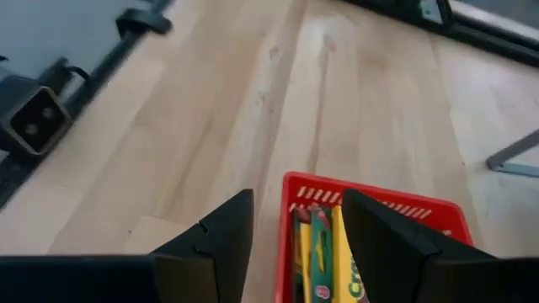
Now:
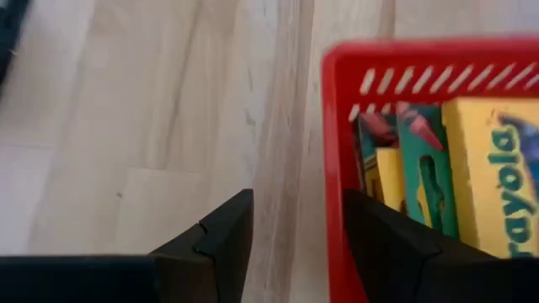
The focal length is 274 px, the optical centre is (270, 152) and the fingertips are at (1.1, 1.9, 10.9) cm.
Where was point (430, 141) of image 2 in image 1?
[325, 224]
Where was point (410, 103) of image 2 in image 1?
[319, 204]
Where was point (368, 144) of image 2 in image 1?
[296, 222]
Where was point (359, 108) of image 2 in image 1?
[295, 205]
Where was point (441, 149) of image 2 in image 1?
[330, 229]
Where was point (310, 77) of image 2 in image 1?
[267, 182]
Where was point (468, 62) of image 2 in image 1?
[343, 189]
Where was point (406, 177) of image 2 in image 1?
[313, 239]
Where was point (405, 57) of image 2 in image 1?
[320, 183]
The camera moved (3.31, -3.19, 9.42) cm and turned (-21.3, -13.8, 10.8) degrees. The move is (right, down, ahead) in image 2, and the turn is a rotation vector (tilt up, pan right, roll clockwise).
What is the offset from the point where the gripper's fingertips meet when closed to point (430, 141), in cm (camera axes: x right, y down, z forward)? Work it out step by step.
Same point in image 1: (325, 224)
Lens distortion: small
Corrected for the turn = (325, 224) rotated by (21.3, 13.8, -10.8) degrees = (401, 103)
Shift in y = 103 - 141 = -38 px
Pixels from centre = 103 - 152 = -49 px
Depth = (focal length * move down - pixels from centre * move ahead) / shift = (274 * (-3.19) - (-49) * 9.42) / (-38) = (-874.06 - (-461.58)) / (-38) = -412.48 / (-38) = 10.9 cm
Right of the camera = (x - centre x) * depth / focal length = (430 - 270) * 10.9 / 274 = 6.4 cm
Down from the camera = (y - centre y) * depth / focal length = (141 - 152) * 10.9 / 274 = -0.4 cm
Offset = (right, down, depth) - fingertips = (6.4, -0.4, 10.9) - (1.1, 1.9, 10.9) = (5.3, -2.3, 0.0) cm
Between the fingers? no
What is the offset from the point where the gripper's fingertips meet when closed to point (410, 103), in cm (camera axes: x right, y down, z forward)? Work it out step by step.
Same point in image 1: (319, 204)
Lens distortion: small, but the shift is too small to rely on once the turn is undone
Depth ≈ 11.3 cm
Right of the camera = (x - centre x) * depth / focal length = (410 - 270) * 11.3 / 274 = 5.8 cm
Down from the camera = (y - centre y) * depth / focal length = (103 - 152) * 11.3 / 274 = -2.0 cm
Offset = (right, down, depth) - fingertips = (5.8, -2.0, 11.3) - (1.1, 1.9, 10.9) = (4.7, -3.9, 0.4) cm
Between the fingers? no
